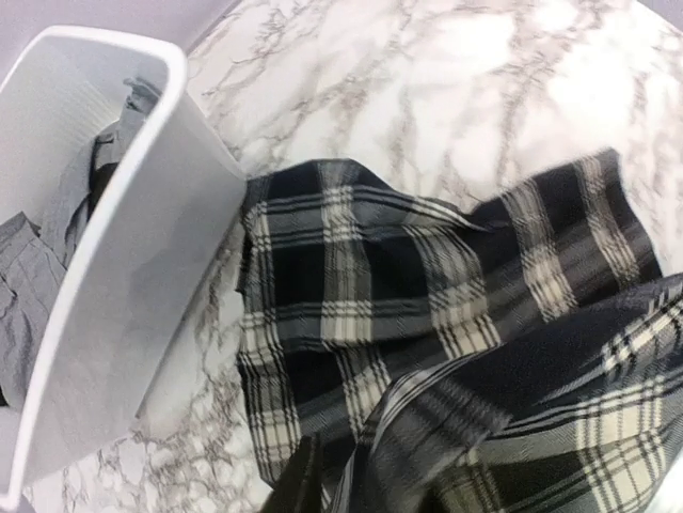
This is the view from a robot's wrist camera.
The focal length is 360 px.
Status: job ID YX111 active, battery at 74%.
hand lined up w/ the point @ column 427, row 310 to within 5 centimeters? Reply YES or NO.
NO

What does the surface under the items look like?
White marble-patterned surface with grey-brown veins

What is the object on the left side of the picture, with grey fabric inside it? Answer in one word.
Bin

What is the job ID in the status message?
YX111

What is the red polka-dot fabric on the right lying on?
The fabric is black and cream plaid, not red polka-dot.

